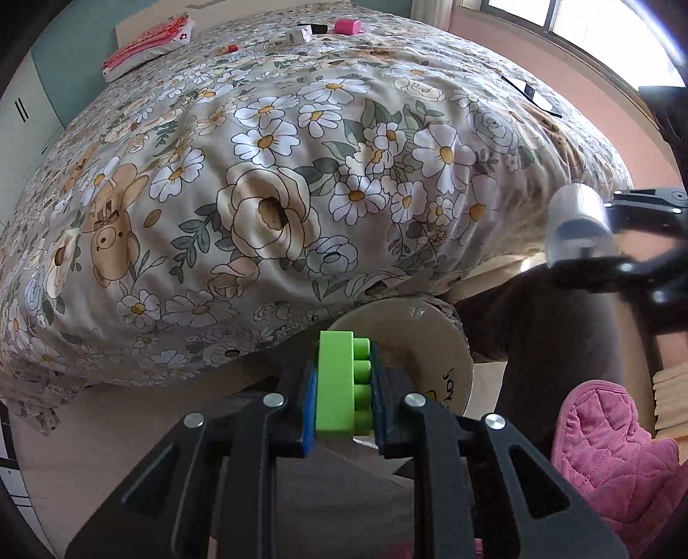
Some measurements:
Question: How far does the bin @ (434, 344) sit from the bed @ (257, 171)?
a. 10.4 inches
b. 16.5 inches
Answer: b

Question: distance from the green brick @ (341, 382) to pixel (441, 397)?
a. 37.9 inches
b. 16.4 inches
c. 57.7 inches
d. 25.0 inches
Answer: b

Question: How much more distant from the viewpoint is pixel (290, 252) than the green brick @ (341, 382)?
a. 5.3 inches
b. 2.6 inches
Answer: a

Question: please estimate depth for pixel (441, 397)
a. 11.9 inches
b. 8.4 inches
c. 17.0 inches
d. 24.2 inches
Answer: c

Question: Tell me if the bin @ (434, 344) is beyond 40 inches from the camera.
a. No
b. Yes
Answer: a

